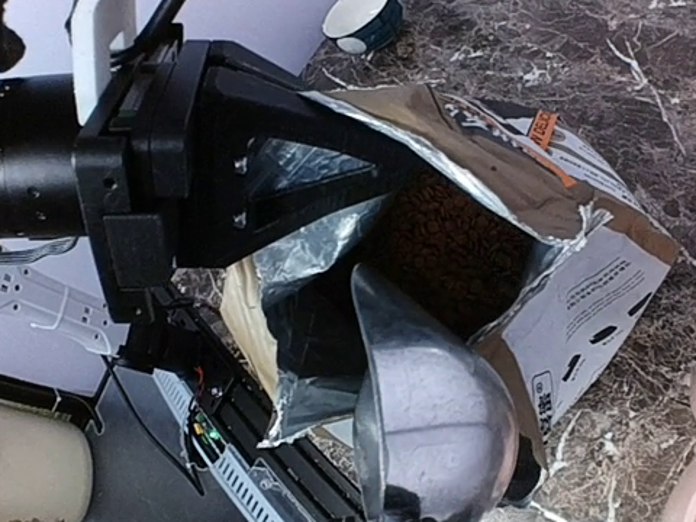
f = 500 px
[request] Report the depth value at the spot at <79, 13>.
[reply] It's 0.10 meters away.
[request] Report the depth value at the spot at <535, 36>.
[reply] It's 0.51 meters away.
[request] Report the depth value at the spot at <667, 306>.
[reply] It's 0.34 meters away.
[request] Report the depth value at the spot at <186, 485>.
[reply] It's 0.58 meters away.
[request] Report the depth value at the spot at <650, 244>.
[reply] It's 0.22 meters away.
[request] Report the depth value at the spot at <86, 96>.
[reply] It's 0.12 meters away.
